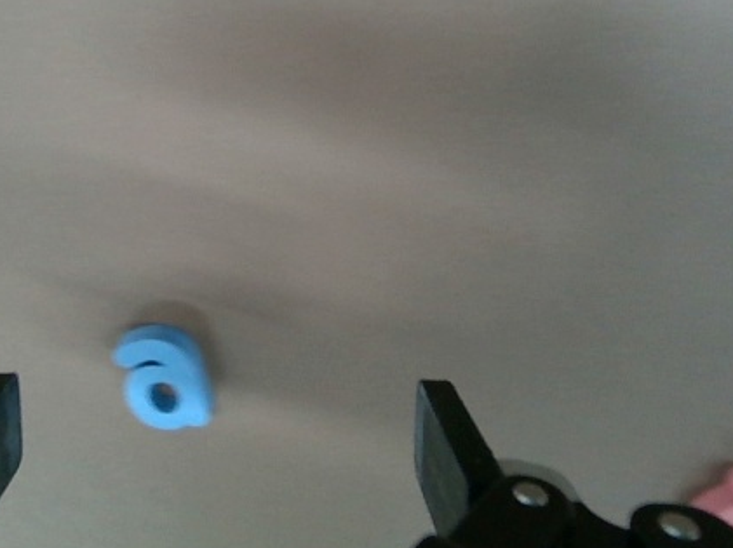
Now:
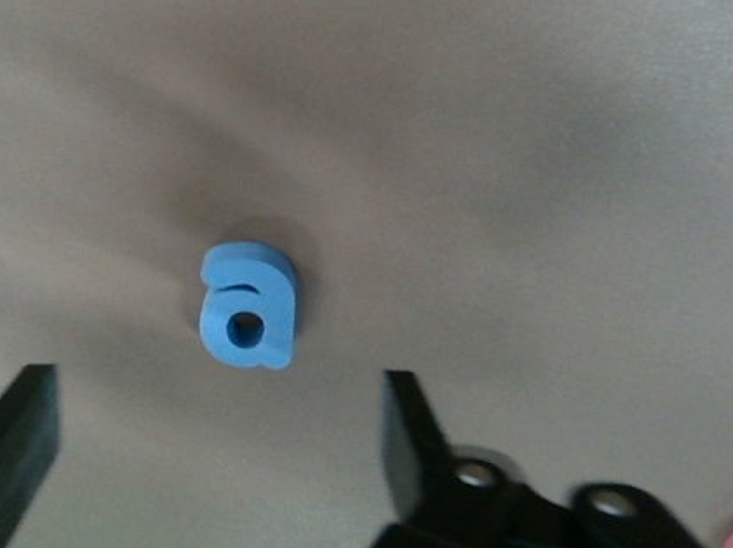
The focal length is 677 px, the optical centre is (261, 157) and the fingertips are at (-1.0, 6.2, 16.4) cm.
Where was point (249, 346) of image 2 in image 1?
[171, 410]
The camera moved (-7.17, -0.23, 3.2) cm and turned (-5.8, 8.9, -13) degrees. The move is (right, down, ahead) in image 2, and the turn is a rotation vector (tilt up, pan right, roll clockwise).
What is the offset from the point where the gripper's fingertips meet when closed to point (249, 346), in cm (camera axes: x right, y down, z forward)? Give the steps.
Same point in image 1: (171, 410)
Lens distortion: small
With the camera's turn undone = (171, 410) rotated by (5.8, -8.9, 13) degrees = (18, 305)
Disparity in x = 18 - 249 = -231 px
Pixels from centre = 18 - 261 = -243 px
Depth = (focal length * move right - pixels from centre * move ahead) / disparity = (677 * (-7.17) - (-243) * 3.2) / (-231) = (-4854.09 - (-777.6)) / (-231) = -4076.49 / (-231) = 17.6 cm
Right of the camera = (x - centre x) * depth / focal length = (249 - 261) * 17.6 / 677 = -0.3 cm
Down from the camera = (y - centre y) * depth / focal length = (346 - 157) * 17.6 / 677 = 4.9 cm
From the fingertips = (right, down, depth) - fingertips = (-0.3, 4.9, 17.6) - (-1.0, 6.2, 16.4) = (0.7, -1.3, 1.2) cm
Would closing now pinch that exact spot? maybe
